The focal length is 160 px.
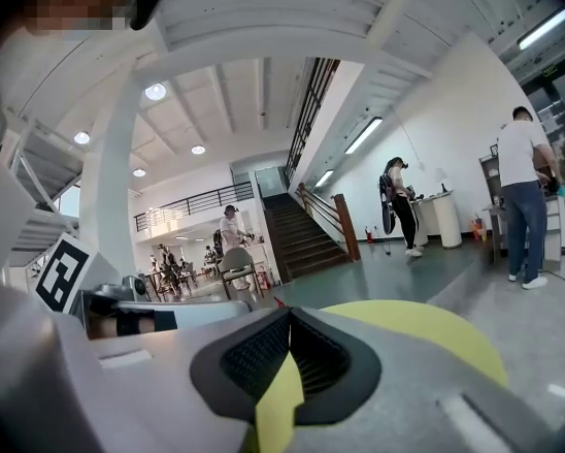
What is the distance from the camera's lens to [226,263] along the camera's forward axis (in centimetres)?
181.4

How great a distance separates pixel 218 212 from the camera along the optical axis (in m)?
6.122

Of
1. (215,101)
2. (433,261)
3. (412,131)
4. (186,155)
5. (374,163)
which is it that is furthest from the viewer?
(186,155)

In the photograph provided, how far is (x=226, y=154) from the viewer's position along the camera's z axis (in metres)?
6.498

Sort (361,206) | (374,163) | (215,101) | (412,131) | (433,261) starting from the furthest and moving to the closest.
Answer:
(215,101)
(361,206)
(374,163)
(412,131)
(433,261)

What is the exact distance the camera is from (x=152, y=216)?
587.8cm

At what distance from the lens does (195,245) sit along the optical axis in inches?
274.52

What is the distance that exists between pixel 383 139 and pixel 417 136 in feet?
2.602

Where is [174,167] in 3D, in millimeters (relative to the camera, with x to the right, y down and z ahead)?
(-5018, -2731, 6218)

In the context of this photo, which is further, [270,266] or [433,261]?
[270,266]

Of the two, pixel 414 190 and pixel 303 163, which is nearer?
pixel 414 190

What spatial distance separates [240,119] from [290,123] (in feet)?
7.512

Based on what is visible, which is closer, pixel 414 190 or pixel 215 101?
pixel 414 190

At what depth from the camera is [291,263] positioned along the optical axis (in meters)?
2.784

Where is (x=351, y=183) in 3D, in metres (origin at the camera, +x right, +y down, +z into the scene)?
(1.887, -1.216, 3.960)

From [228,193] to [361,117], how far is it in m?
5.519

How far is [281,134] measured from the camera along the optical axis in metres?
6.774

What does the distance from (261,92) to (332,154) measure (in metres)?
3.652

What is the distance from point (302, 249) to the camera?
307.3 centimetres

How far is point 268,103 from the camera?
5.205 meters

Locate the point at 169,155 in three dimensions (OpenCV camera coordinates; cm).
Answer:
(-534.0, -335.0, 610.2)

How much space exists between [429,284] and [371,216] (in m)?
2.777

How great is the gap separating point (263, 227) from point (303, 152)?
230.2 centimetres
